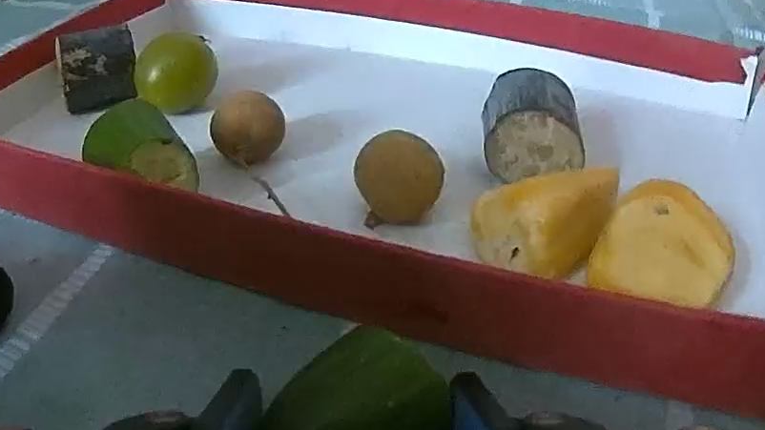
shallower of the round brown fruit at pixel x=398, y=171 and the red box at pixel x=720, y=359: the red box
